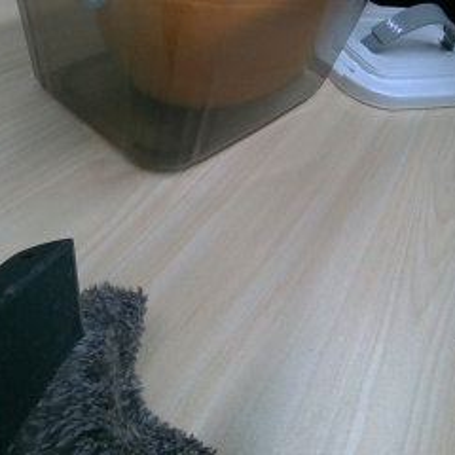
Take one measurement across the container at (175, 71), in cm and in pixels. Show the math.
Physical size ≈ 20.0 cm
Opposite edges: (42, 85), (321, 85)
Apparent size = 321 - 42 = 279 px
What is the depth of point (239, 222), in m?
0.23
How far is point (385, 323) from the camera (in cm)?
20.5
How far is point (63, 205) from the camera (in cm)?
20.6
